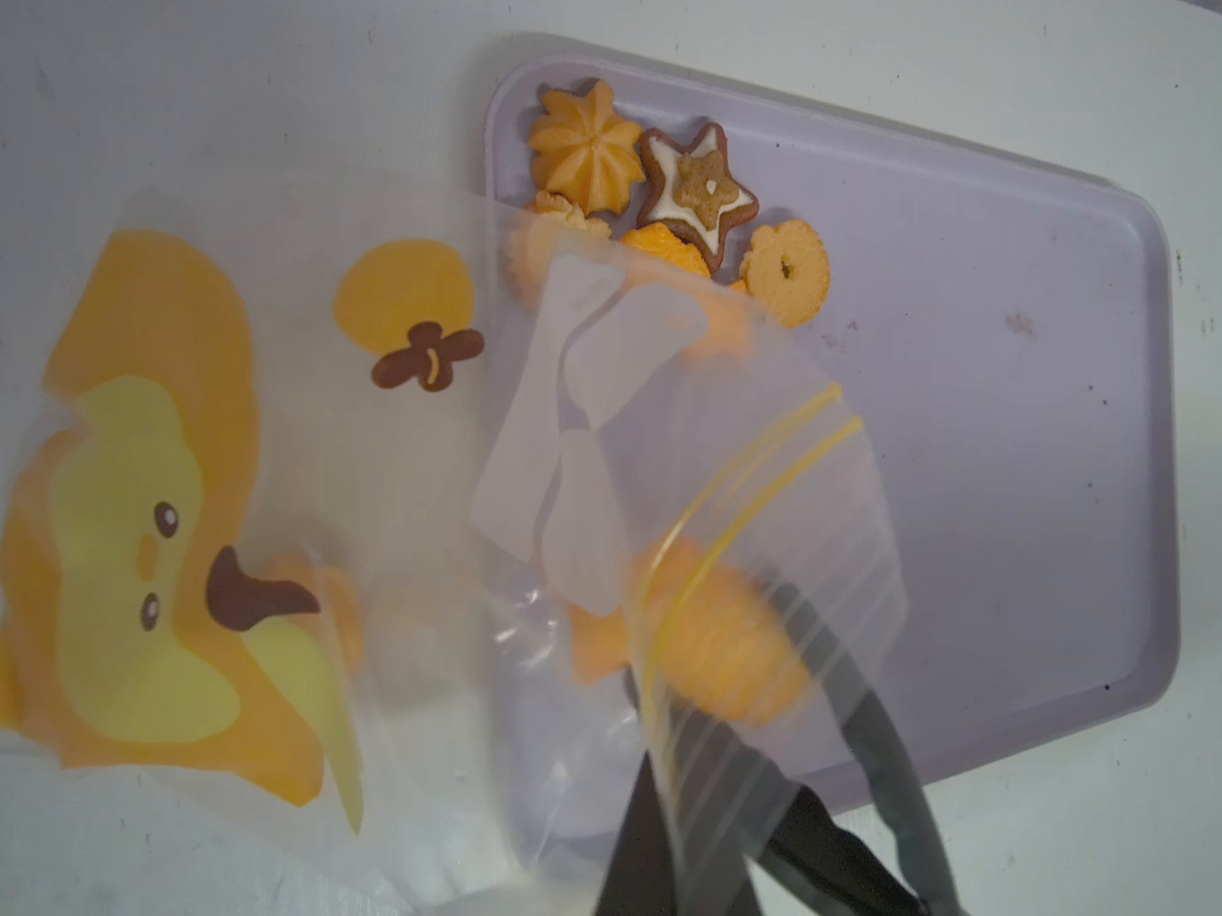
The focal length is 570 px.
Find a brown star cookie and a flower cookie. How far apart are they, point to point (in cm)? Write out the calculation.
Brown star cookie: pixel (697, 201), depth ≈ 21.6 cm
Flower cookie: pixel (582, 140), depth ≈ 20.0 cm
Gap in the image plane ≈ 4.4 cm
Depth gap = 21.6 - 20.0 = 1.6 cm
Straight-line distance = sqrt(gap in the image plane^2 + depth gap^2) = sqrt(4.4^2 + 1.6^2) = 4.7 cm
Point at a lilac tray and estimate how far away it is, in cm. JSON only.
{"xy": [991, 329], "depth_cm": 30.3}
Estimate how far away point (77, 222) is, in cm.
16.2
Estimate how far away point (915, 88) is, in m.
0.290
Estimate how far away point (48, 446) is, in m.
0.153
